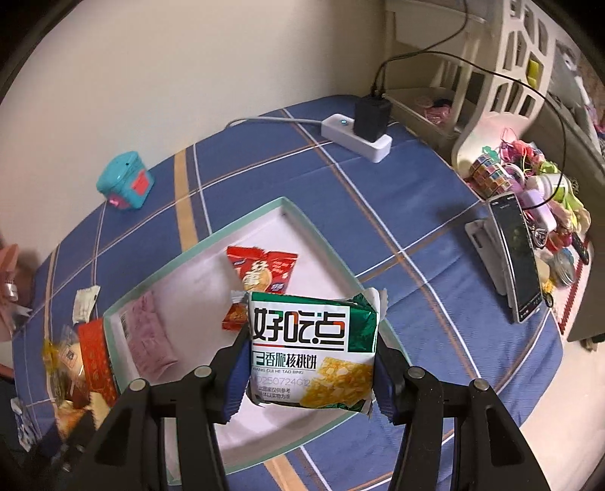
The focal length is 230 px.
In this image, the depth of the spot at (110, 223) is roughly thirty-two centimetres.
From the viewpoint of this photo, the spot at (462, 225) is twenty-seven centimetres away.
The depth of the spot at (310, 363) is nine centimetres.
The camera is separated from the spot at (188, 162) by thirty-six centimetres.
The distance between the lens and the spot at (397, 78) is forty-one centimetres.
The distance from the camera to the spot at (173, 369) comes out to twenty-one centimetres.
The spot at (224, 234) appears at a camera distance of twenty-six centimetres.
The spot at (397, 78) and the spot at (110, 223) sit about seventy-two centimetres from each other.
